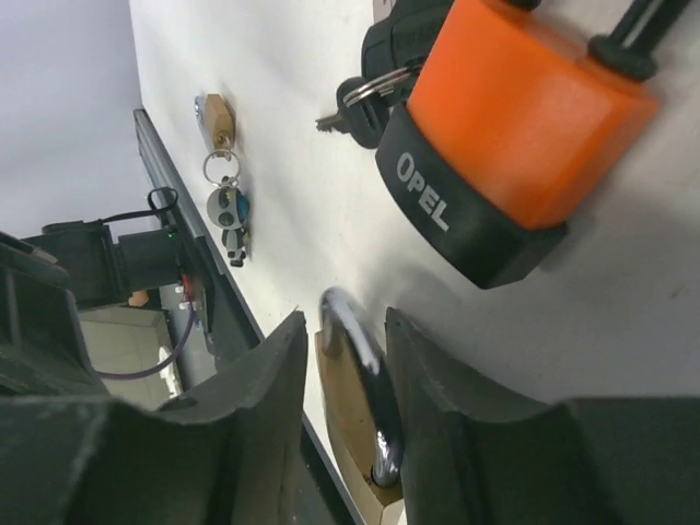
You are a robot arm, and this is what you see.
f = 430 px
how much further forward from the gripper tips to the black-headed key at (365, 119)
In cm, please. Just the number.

3.4

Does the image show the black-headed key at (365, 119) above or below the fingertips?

above

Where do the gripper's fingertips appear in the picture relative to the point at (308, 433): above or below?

above

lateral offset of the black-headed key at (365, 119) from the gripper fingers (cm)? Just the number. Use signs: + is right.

0.6

